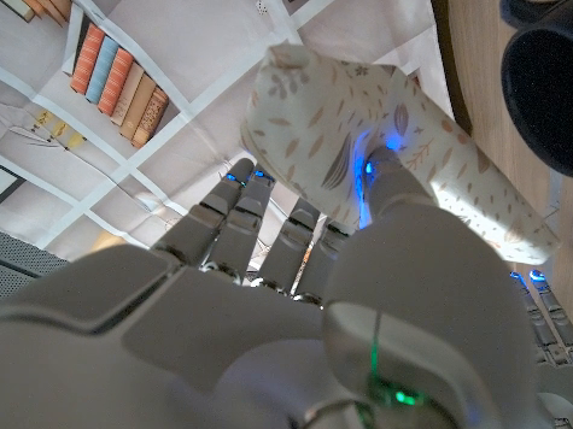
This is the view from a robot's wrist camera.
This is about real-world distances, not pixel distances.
Q: distance between the point at (6,174) and the point at (204,31)? Roughly is fine. Reply in plain English.
~0.41 metres
Which is nearest the camera out of the point at (204,31) and the point at (6,174)? Reply in plain English.
The point at (204,31).
Which one is closer up, the point at (60,246) or the point at (526,189)? Reply in plain English.
That would be the point at (526,189).
How far off is the point at (98,148) from whoever took this picture? Roughly is fine. Reply in plain English.
I'd estimate 0.50 metres.
How far back from the lens is the point at (222,54)? Roughly is fine. Reply in plain English.
Around 0.42 metres.
